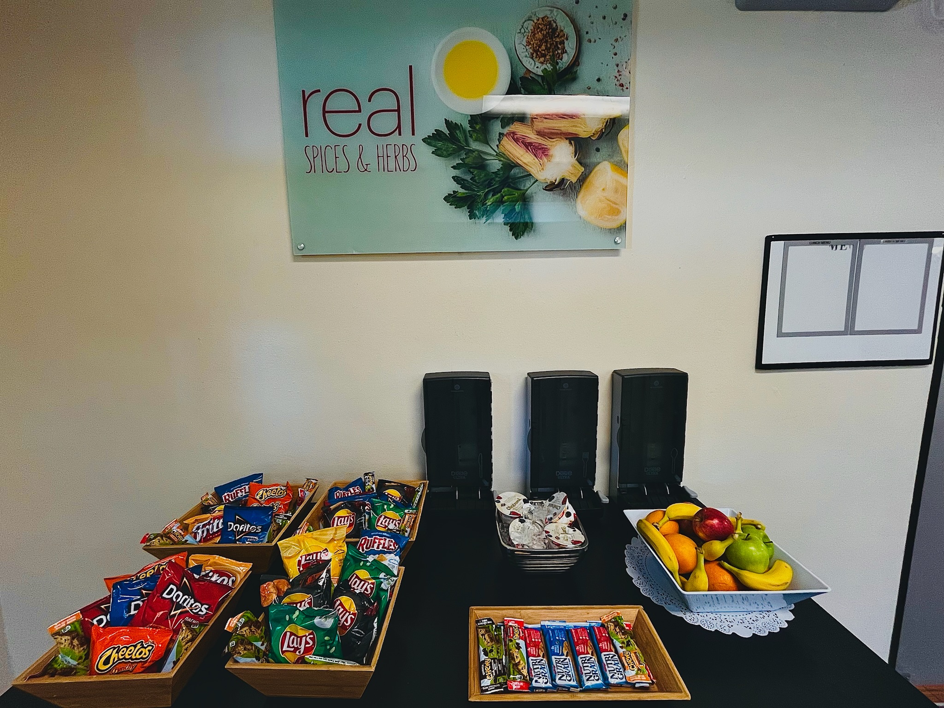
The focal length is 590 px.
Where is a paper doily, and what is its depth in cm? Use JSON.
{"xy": [703, 619], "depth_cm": 95.2}
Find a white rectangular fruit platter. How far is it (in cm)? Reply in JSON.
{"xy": [740, 598], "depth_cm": 95.7}
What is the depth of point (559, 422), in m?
1.297
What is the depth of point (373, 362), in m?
1.339
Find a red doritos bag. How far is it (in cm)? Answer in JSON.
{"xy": [180, 599], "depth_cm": 90.7}
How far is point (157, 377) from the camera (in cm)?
133.6
